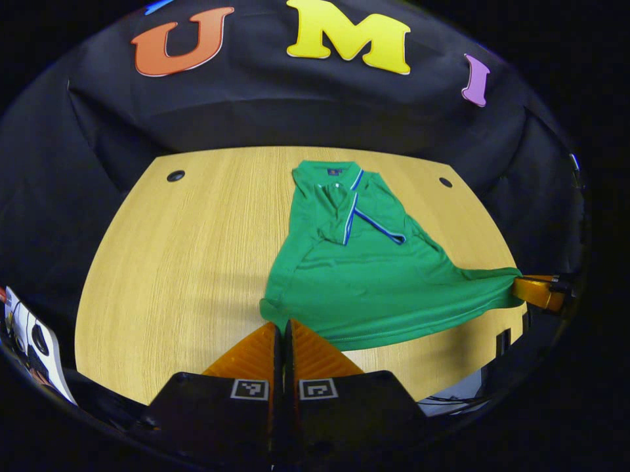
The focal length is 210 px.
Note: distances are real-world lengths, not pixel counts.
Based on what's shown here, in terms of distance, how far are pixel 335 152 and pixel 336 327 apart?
0.548 metres

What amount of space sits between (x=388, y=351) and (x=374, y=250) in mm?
197

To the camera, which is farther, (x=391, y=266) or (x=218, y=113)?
(x=218, y=113)

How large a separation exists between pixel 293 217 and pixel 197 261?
7.72 inches

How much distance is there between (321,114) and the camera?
1.685 feet

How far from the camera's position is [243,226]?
36.9 centimetres

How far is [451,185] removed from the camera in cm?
58.8

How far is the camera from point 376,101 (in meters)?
0.478

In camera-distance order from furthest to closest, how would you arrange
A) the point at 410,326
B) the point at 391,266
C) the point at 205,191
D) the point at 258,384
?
the point at 205,191, the point at 391,266, the point at 410,326, the point at 258,384

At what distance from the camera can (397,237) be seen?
0.391m

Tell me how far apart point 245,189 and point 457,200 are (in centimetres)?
60.8

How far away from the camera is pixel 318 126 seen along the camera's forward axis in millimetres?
549

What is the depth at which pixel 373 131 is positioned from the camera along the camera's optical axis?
569 mm

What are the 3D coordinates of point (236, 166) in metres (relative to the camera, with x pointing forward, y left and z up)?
(0.497, 0.200, 0.209)

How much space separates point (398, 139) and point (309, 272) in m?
0.585

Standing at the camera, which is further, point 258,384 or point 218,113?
point 218,113

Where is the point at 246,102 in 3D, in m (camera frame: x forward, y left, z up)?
(0.449, 0.172, 0.425)

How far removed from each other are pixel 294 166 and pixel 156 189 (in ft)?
1.228

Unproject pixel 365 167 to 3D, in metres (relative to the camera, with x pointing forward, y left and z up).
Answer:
(0.565, -0.151, 0.222)

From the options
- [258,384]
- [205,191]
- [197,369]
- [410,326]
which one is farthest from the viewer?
[205,191]

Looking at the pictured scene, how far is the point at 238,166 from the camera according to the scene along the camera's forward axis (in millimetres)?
499

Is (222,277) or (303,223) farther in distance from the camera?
(303,223)

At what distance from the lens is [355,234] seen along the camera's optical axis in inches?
15.16
